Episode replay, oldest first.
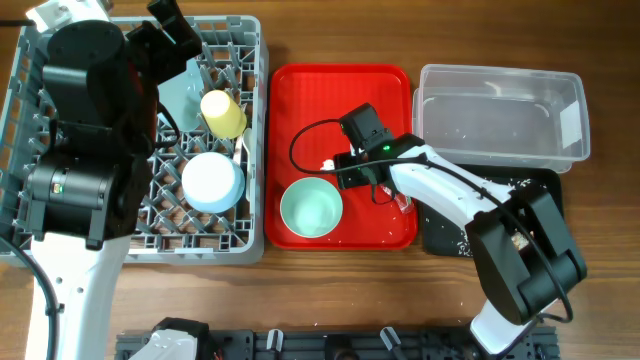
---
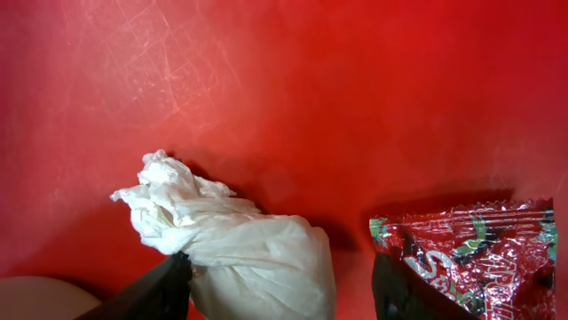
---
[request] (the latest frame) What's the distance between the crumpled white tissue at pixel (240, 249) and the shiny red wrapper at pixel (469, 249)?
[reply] Around 7.6 centimetres.
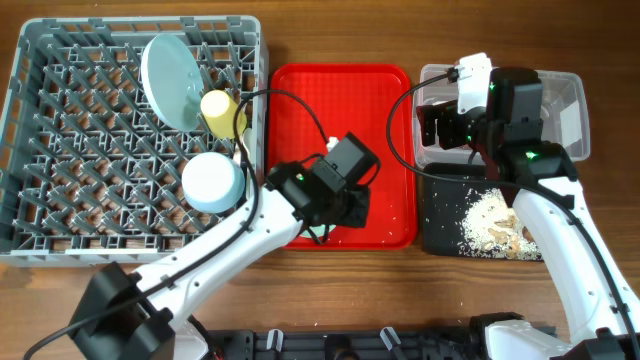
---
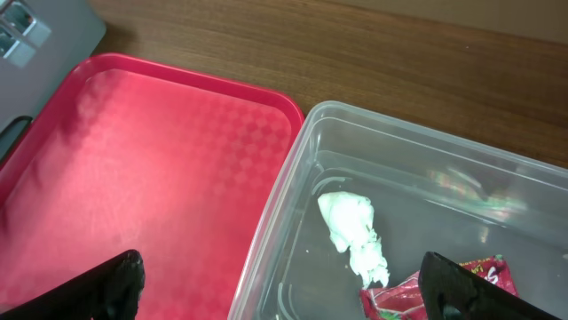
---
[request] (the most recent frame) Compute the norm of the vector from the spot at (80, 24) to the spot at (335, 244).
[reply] Around 39.7 centimetres.
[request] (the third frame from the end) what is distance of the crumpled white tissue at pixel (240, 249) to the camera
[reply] Around 8.9 centimetres.
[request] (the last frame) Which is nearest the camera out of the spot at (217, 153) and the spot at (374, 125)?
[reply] The spot at (374, 125).
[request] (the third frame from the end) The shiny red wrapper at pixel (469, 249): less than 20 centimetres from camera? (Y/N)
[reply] Y.
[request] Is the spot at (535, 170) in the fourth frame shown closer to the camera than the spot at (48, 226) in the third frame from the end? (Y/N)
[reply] N.
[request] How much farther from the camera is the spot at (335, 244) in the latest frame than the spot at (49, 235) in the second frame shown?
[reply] 13.9 centimetres.
